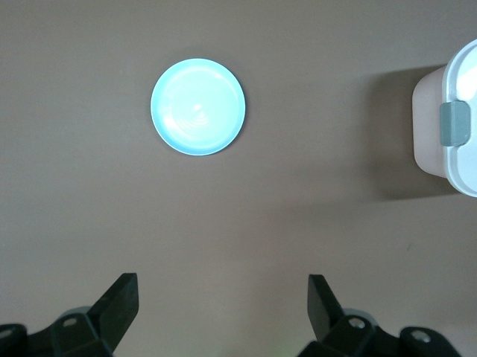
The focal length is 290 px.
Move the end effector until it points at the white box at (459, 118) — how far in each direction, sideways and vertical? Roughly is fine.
329 millimeters to the right / 132 millimeters up

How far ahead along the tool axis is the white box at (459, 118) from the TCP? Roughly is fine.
267 millimeters

